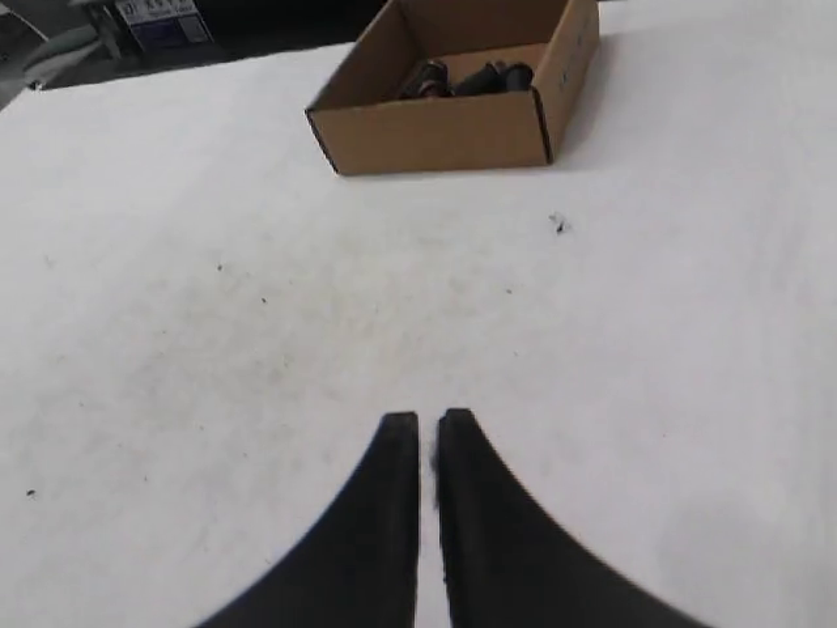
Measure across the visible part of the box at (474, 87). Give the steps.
Real span ≈ 16.5 cm
Edges: (324, 87), (581, 87)
Span in pixels = 581 - 324 = 257 px
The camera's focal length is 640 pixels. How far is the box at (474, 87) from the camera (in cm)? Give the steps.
Distance from the camera = focal length · real span / span in pixels = 640 · 16.5 / 257 = 41.1 cm
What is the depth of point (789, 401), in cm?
23.3
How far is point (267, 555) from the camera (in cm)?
25.2
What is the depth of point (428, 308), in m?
0.32
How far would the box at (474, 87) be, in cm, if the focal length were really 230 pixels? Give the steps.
Distance from the camera = focal length · real span / span in pixels = 230 · 16.5 / 257 = 14.8 cm
